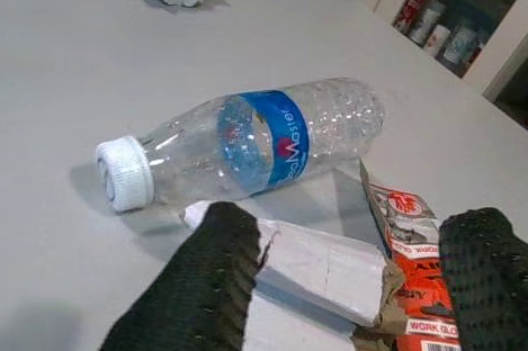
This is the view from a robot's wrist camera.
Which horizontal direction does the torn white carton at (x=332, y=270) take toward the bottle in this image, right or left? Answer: Left
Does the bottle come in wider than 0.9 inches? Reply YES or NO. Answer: YES
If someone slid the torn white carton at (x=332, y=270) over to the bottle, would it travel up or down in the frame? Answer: Up
